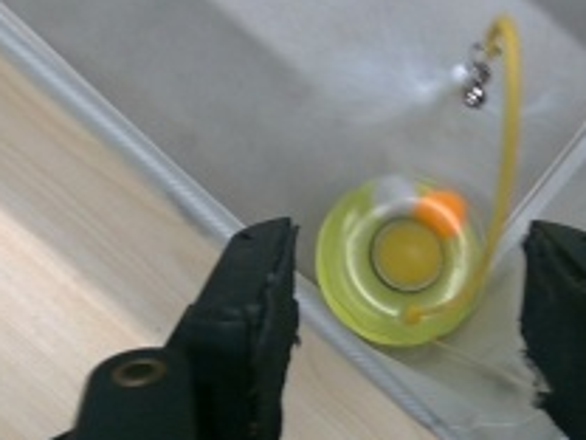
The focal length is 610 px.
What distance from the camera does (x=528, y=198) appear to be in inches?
13.72

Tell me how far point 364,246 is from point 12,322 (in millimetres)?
213

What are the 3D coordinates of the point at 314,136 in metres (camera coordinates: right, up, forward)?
(0.014, 0.049, 0.361)

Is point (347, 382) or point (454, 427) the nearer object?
point (454, 427)

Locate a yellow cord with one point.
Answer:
(508, 131)

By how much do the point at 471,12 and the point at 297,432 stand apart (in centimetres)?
26.9

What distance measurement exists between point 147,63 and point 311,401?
22.0 centimetres

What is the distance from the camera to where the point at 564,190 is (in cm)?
33.1

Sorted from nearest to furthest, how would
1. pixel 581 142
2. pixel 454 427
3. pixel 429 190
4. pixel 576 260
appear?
pixel 576 260 < pixel 454 427 < pixel 429 190 < pixel 581 142

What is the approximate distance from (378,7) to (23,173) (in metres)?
0.231

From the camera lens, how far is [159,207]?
369 millimetres

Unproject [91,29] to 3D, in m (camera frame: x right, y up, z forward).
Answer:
(-0.117, 0.112, 0.377)

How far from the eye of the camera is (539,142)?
0.352 meters

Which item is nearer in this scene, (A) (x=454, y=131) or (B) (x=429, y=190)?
(B) (x=429, y=190)

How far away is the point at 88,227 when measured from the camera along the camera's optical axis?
0.371 m

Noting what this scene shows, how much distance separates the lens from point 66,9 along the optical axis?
379 mm

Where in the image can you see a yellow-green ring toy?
(381, 303)

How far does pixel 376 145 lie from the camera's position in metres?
0.358

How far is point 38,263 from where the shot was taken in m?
0.372
